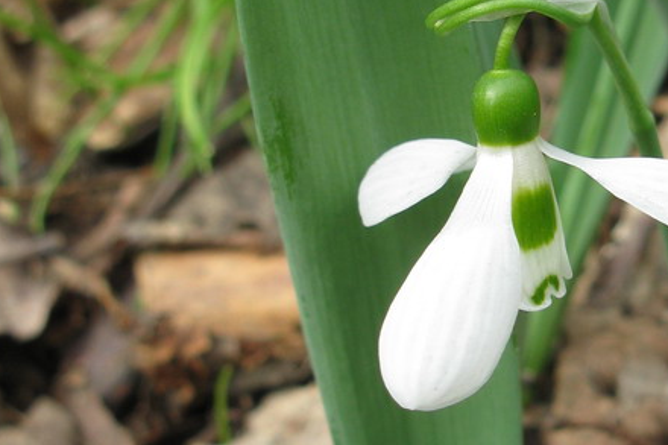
Query: need distance the white petal at 457,298 to the spot at pixel 308,12
Result: About 0.044 m apart.
Query: By how much does the camera's distance to the spot at pixel 334,125 exceed its distance to the white petal at 457,298?
Result: Around 0.027 m, I think.
Query: Any idea how far the spot at pixel 334,125 is from the spot at pixel 360,2?
Result: approx 0.015 m
Query: What's the camera's distance to the spot at pixel 308,12?
Result: Estimated at 0.194 m.
